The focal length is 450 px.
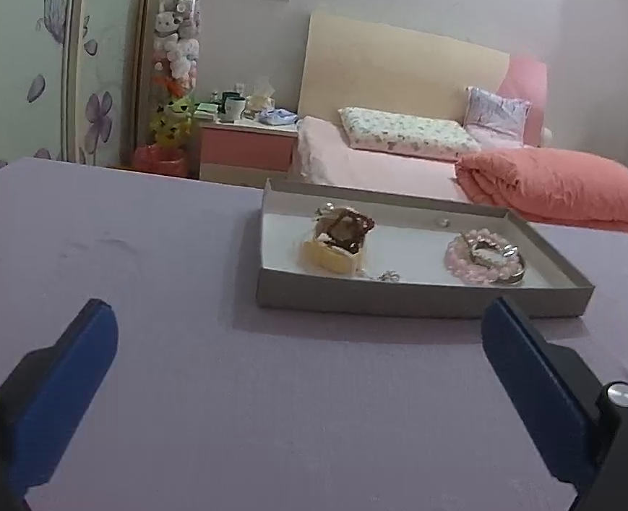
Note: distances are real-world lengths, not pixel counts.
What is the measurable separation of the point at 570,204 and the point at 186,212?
129.9 centimetres

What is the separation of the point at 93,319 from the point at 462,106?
8.410 feet

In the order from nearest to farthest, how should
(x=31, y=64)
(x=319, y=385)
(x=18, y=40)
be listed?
(x=319, y=385)
(x=18, y=40)
(x=31, y=64)

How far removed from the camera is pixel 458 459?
0.796 feet

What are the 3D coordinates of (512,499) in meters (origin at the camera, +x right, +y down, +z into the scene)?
(0.115, 0.148, 0.214)

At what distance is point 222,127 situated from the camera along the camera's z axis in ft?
6.618

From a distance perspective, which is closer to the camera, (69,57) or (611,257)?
(611,257)

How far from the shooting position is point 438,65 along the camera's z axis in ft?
7.319

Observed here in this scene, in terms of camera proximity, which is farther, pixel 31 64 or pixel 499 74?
pixel 499 74

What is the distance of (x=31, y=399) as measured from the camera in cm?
6.9

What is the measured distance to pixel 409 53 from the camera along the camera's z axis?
7.189 ft

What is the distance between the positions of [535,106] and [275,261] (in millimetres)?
2553

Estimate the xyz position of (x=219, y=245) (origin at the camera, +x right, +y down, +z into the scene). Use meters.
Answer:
(-0.093, -0.009, 0.433)

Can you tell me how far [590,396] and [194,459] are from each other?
0.204 m

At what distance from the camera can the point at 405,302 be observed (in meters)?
0.363

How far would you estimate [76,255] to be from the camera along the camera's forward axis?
365 millimetres

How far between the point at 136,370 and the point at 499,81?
2.588m

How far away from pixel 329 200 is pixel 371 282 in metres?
0.207

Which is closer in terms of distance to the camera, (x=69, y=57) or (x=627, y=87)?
(x=69, y=57)

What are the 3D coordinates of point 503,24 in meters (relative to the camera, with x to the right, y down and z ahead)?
(1.146, -1.315, 2.199)

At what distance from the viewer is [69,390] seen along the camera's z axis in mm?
83

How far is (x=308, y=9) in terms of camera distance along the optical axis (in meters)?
2.090

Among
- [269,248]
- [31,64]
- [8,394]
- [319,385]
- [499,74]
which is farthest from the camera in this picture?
[499,74]
